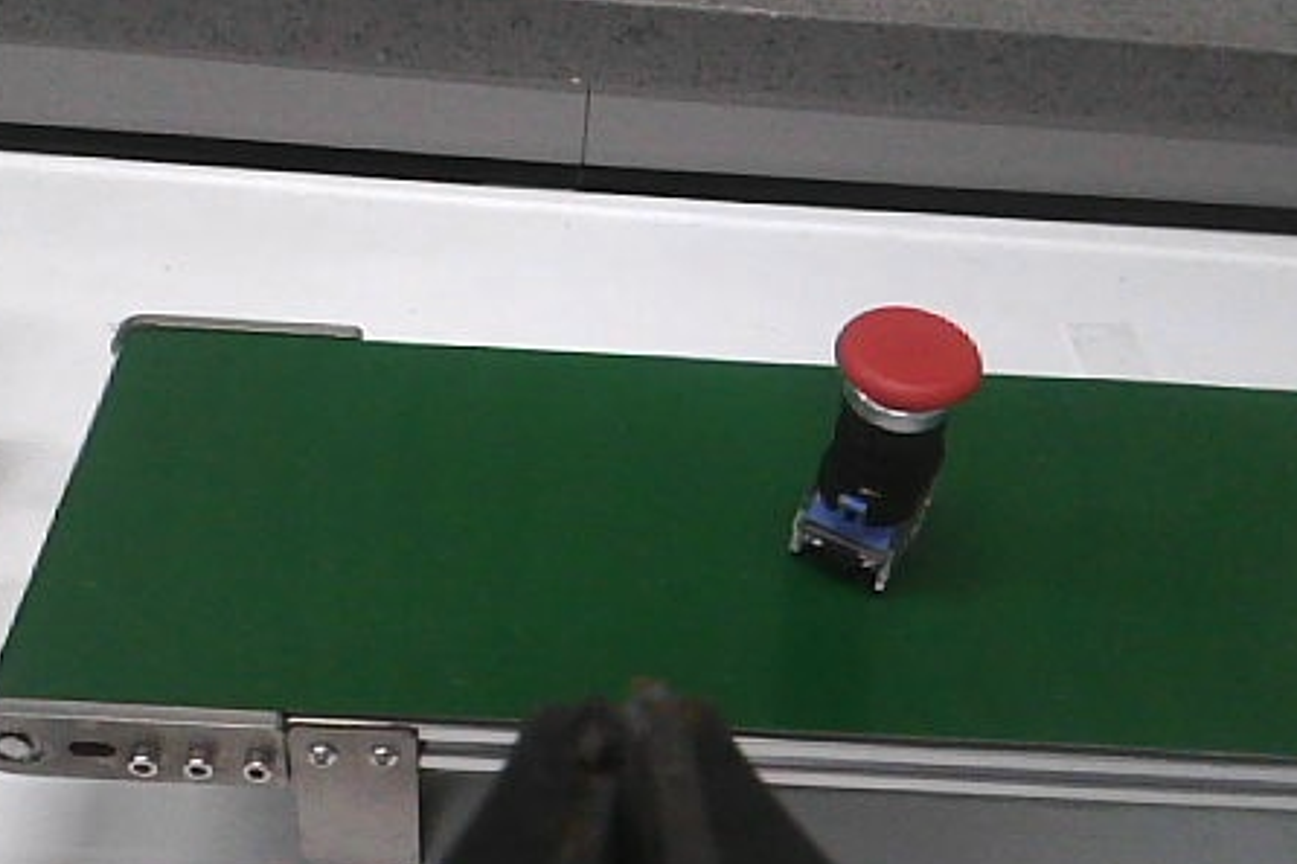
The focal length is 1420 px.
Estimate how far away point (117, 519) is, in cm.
40.7
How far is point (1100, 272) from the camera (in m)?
0.643
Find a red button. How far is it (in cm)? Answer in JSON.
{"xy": [902, 356], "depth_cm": 36.2}
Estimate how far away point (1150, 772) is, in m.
0.374
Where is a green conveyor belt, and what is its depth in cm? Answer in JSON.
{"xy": [306, 525], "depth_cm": 41.0}
